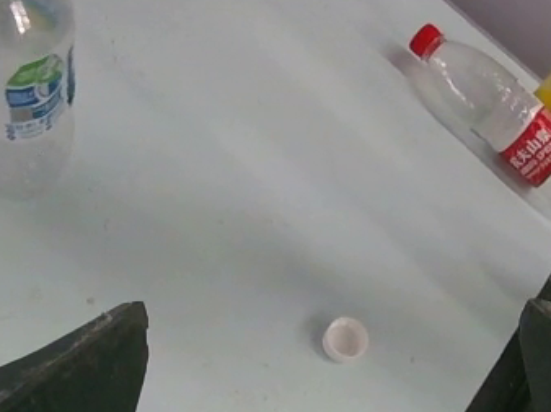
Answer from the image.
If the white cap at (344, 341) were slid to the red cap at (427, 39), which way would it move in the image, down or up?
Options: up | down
up
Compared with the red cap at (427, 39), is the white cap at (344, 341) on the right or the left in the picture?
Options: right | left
left
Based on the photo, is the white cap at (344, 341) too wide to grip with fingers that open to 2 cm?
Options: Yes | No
Yes
